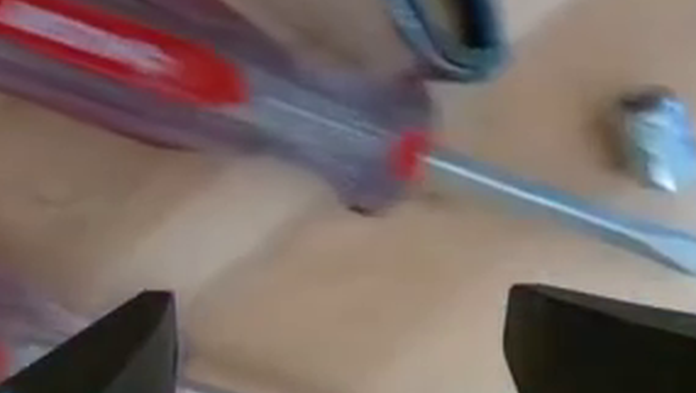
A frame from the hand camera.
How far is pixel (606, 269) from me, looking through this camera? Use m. About 0.213 m
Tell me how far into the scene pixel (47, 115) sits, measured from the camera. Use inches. About 6.0 in
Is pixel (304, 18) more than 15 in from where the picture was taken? No
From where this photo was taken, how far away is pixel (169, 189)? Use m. About 0.165 m
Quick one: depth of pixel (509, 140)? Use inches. About 7.6 in
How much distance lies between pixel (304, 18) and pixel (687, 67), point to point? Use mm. About 102 mm
